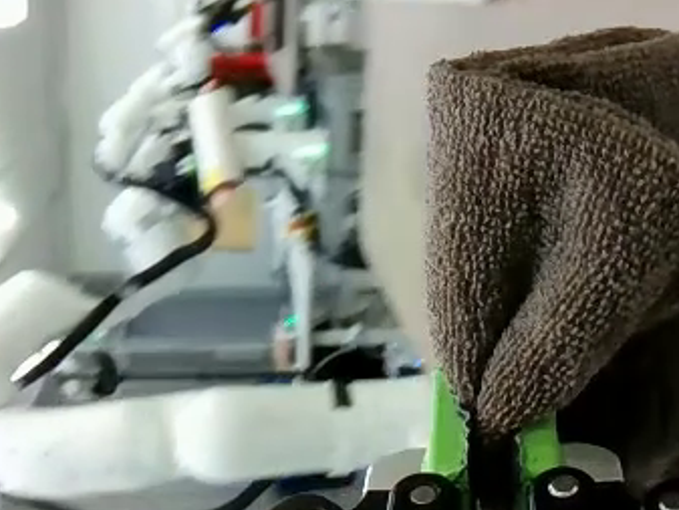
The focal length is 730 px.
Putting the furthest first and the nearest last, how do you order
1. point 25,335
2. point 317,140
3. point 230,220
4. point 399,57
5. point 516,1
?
point 230,220 > point 317,140 > point 25,335 > point 399,57 > point 516,1

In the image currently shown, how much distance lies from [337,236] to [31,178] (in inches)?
133.99

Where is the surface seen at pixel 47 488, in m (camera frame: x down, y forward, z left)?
(0.292, 0.828, 0.357)

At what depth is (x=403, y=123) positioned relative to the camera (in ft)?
2.46

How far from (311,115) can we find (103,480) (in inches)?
72.79

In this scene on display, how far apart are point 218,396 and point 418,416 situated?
239 mm

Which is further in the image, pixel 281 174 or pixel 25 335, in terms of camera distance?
pixel 281 174

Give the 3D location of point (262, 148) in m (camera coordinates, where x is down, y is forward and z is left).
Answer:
(-0.338, 2.317, 0.245)

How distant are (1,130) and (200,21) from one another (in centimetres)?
266.9

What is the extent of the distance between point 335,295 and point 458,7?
77.40 inches

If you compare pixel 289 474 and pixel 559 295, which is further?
pixel 289 474

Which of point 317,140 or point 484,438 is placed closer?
point 484,438

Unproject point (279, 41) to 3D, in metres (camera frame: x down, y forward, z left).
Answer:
(-0.663, 2.219, 0.190)

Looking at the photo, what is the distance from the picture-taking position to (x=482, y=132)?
0.12 metres

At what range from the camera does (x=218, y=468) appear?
0.81m

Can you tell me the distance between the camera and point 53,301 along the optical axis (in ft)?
3.29

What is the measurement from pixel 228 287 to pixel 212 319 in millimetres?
295

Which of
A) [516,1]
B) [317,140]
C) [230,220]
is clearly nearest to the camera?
[516,1]

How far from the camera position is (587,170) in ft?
0.36

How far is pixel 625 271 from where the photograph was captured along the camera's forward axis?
0.11 m

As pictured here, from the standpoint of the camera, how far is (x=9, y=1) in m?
4.28

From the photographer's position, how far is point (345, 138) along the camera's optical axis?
2263 millimetres

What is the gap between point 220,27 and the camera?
7.504 ft
